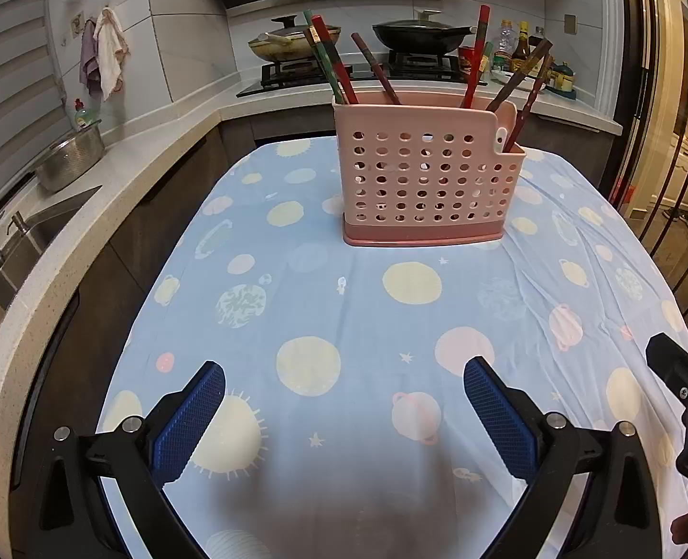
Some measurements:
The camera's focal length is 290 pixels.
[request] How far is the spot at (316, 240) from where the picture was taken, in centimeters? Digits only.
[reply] 31.1
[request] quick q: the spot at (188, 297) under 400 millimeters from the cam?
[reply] yep
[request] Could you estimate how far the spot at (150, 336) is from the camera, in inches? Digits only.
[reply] 9.4
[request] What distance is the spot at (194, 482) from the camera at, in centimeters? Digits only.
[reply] 15.1
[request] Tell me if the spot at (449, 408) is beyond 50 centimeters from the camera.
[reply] nope
